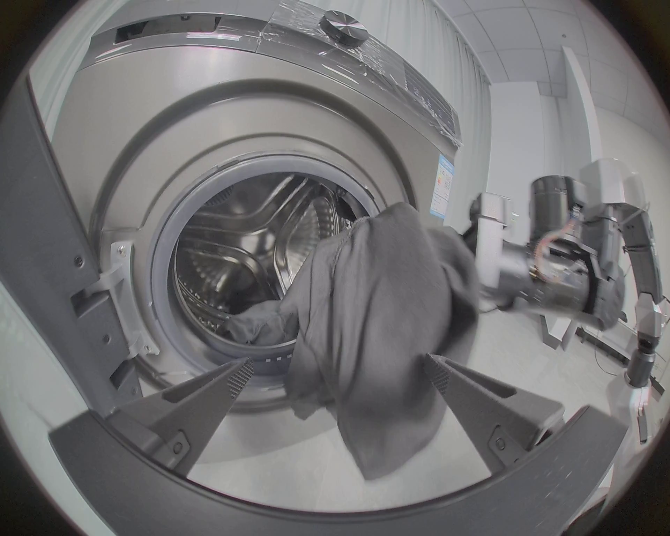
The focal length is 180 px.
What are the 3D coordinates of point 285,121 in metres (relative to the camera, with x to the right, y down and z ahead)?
(-0.049, -0.145, 0.147)

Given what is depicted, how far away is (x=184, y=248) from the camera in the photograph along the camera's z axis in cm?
36.3

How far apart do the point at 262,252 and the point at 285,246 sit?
6.6 cm

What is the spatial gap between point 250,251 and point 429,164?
0.431 m

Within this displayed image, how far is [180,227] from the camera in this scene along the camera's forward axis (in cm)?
12.7

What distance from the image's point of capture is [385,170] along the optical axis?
0.225 meters

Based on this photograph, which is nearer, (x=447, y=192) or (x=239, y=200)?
(x=447, y=192)

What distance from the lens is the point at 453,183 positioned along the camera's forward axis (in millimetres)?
303

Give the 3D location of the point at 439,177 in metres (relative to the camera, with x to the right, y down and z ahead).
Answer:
(0.184, -0.159, 0.273)

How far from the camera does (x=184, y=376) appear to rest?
17.2 cm

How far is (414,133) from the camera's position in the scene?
21.3cm

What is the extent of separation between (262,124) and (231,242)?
1.089ft

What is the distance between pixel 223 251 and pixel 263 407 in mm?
354

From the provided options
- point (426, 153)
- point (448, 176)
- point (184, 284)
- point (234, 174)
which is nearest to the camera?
point (234, 174)

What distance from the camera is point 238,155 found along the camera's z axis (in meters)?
0.135

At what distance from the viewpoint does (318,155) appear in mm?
171

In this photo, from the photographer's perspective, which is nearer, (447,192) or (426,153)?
(426,153)

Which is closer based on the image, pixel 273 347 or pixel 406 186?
pixel 406 186

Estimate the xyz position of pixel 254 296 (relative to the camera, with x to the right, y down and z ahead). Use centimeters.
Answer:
(-23.0, 8.3, 49.3)

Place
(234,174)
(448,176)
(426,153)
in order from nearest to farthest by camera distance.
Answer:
(234,174) → (426,153) → (448,176)

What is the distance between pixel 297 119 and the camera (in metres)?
0.151

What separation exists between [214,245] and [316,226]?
0.940 feet

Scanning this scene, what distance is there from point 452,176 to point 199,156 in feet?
1.306
